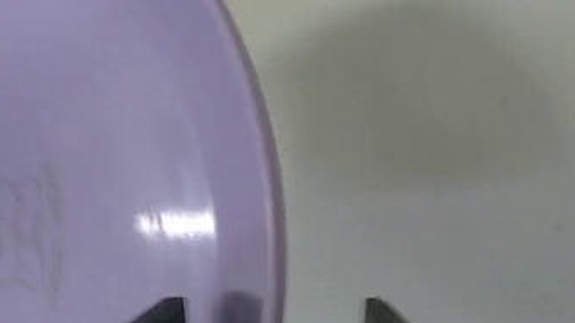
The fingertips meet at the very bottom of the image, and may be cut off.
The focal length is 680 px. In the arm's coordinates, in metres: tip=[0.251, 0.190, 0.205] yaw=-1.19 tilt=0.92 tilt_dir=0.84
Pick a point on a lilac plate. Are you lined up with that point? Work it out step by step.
Lilac plate: pixel (21, 52)
Where the gripper would land if lowered vertically: (271, 315)
Offset right in the picture ~ -0.076 m
Offset up in the picture ~ 0.064 m
Picture right, in the arm's axes = (cos(yaw), sin(yaw)) = (cos(-1.19), sin(-1.19)) = (0.372, -0.928)
Picture up, in the arm's axes = (-sin(yaw), cos(yaw)) = (0.928, 0.372)
Move = offset right * picture right + offset up * picture up = -0.076 * (0.372, -0.928) + 0.064 * (0.928, 0.372) = (0.031, 0.094) m
New position = tip + move = (0.251, 0.190) + (0.031, 0.094) = (0.282, 0.284) m
Length of the move = sqrt(0.031**2 + 0.094**2) = 0.099 m
Lined up (within 0.02 m)? 0.099 >= 0.02, so no
